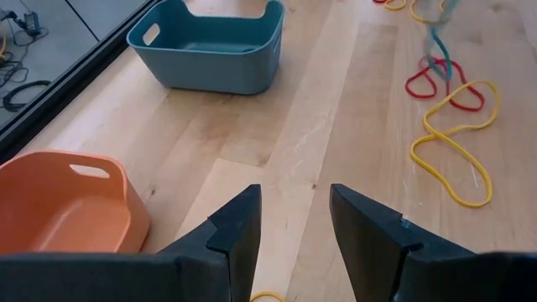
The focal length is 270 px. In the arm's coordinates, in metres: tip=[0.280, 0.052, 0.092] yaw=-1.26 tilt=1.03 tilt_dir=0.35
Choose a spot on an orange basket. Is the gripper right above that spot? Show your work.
Orange basket: pixel (73, 210)
Where the gripper would land: (295, 272)
Error right in the picture ≈ -0.184 m
Error up in the picture ≈ 0.053 m
Picture right, in the arm's axes = (cos(yaw), sin(yaw)) = (cos(-1.26), sin(-1.26)) = (0.306, -0.952)
Picture up, in the arm's axes = (-sin(yaw), cos(yaw)) = (0.952, 0.306)
Move = error right × picture right + error up × picture up = -0.184 × (0.306, -0.952) + 0.053 × (0.952, 0.306) = (-0.006, 0.191) m
Goal = tip + move = (0.280, 0.052) + (-0.006, 0.191) = (0.274, 0.243) m
Length of the move = √((-0.006)² + 0.191²) = 0.191 m
Lined up (within 0.02 m)? 0.191 ≥ 0.02, so no
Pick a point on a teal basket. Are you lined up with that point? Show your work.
Teal basket: pixel (213, 54)
Where the gripper would land: (295, 272)
Error right in the picture ≈ -0.064 m
Error up in the picture ≈ 0.172 m
Picture right, in the arm's axes = (cos(yaw), sin(yaw)) = (cos(-1.26), sin(-1.26)) = (0.306, -0.952)
Picture up, in the arm's axes = (-sin(yaw), cos(yaw)) = (0.952, 0.306)
Move = error right × picture right + error up × picture up = -0.064 × (0.306, -0.952) + 0.172 × (0.952, 0.306) = (0.144, 0.114) m
Goal = tip + move = (0.280, 0.052) + (0.144, 0.114) = (0.424, 0.166) m
Length of the move = √(0.144² + 0.114²) = 0.184 m
Lined up (within 0.02 m)? 0.184 ≥ 0.02, so no
